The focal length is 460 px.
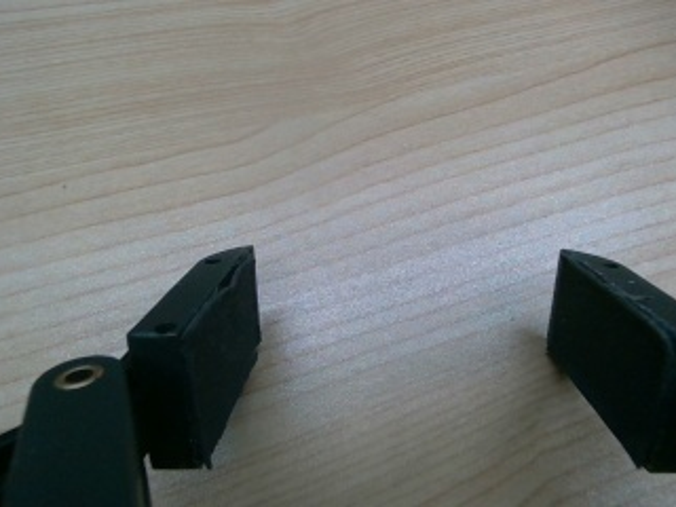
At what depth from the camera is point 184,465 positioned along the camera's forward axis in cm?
6.5

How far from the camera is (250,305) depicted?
0.274 ft

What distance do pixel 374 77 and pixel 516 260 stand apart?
0.08 m

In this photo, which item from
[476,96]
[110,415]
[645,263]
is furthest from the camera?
[476,96]

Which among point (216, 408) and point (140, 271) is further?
point (140, 271)

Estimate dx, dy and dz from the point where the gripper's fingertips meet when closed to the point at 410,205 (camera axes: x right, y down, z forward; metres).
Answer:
(0.004, -0.019, 0.013)

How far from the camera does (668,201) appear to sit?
0.12 metres

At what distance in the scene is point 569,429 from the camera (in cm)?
9.3

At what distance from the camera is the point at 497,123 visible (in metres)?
0.14

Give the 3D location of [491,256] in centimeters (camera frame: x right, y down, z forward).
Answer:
(3.9, 0.1, 11.6)

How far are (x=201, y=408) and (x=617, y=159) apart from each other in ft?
0.43

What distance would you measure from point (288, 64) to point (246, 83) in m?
0.02

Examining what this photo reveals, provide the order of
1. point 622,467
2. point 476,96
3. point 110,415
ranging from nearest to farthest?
1. point 110,415
2. point 622,467
3. point 476,96

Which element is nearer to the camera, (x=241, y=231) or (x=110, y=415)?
(x=110, y=415)

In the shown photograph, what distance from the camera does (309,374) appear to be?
0.10 m

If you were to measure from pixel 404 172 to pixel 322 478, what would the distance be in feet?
0.27

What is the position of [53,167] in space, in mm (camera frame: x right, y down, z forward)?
(-81, -25, 134)

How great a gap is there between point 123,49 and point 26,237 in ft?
0.25

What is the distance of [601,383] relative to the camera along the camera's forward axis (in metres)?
0.07

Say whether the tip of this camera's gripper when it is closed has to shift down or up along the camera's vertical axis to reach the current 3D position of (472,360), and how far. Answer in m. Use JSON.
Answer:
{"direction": "down", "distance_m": 0.018}

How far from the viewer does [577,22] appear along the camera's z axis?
164mm

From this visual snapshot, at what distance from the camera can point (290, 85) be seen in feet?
0.49

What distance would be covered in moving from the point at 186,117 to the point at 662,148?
14.5cm

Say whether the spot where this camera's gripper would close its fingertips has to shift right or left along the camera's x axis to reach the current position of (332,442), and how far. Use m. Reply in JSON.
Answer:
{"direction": "left", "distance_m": 0.017}

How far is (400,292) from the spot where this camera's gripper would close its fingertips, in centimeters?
0.3

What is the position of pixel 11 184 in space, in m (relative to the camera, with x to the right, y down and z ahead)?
(-0.091, -0.019, 0.131)

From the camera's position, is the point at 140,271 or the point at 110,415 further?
the point at 140,271
